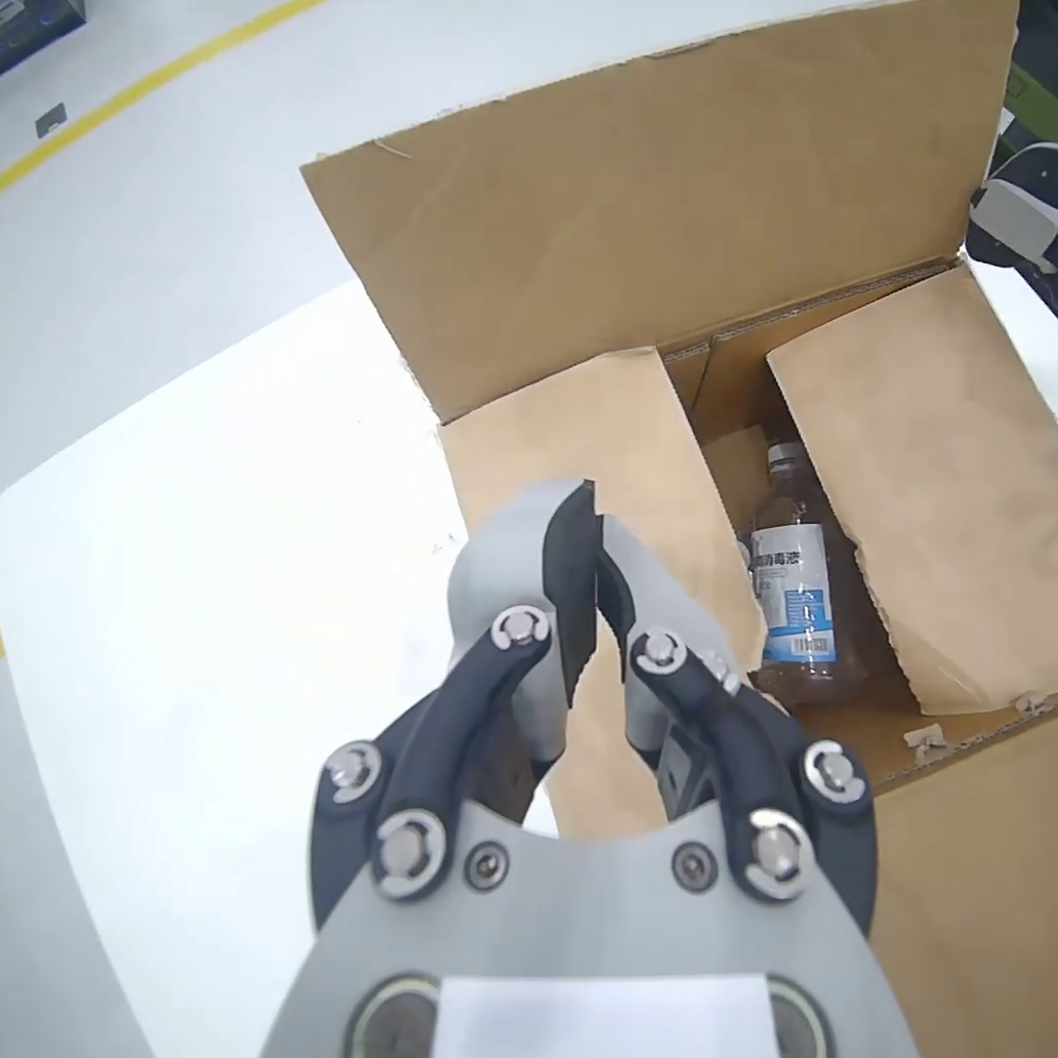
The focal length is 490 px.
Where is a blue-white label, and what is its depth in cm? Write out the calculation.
Location: (790, 574)
Edge pixels: (784, 526), (800, 662)
Apparent size = √((800 - 784)² + (662 - 526)²) = 137 px
True size ≈ 8.9 cm
Depth = focal length · true size / apparent size = 490 · 8.9 / 137 = 31.8 cm
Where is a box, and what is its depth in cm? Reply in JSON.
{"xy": [608, 270], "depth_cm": 21.9}
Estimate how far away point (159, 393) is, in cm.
44.6
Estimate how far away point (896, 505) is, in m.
0.258
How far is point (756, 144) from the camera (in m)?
0.191
